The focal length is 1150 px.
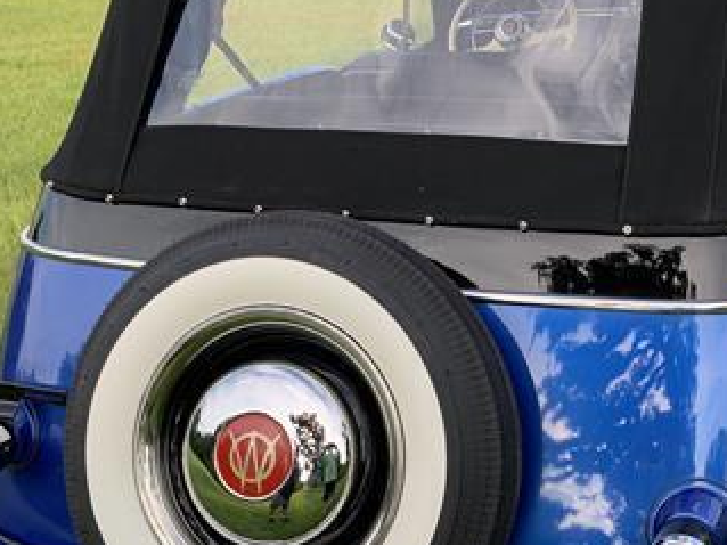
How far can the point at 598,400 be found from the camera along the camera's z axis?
5.62ft

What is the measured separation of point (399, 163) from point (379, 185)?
57mm

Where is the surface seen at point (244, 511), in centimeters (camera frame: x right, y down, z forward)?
(-18, 36, 172)

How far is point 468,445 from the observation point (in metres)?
1.61

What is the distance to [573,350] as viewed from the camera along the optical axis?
174 centimetres

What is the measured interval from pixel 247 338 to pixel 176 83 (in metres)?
0.73

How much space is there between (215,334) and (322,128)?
568 millimetres

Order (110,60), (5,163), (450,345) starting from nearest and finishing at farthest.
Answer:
(450,345) → (110,60) → (5,163)

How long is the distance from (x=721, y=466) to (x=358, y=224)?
0.66 metres

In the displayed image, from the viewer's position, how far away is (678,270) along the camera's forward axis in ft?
5.68

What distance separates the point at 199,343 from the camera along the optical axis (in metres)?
1.76

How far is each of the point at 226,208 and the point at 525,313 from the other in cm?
59

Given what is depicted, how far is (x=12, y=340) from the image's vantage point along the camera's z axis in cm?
216

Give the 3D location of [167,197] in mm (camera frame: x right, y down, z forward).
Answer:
(-347, -132, 2101)

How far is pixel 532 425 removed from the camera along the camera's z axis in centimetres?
173

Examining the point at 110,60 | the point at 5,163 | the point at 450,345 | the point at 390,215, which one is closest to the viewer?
the point at 450,345

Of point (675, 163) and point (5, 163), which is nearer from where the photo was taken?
point (675, 163)

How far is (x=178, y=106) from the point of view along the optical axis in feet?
7.50

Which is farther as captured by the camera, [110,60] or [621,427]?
[110,60]

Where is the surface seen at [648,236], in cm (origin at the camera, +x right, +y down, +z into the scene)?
(44, -6, 176)

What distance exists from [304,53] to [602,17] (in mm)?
674

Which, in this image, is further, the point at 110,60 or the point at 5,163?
the point at 5,163

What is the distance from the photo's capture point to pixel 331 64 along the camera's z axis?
7.98 feet
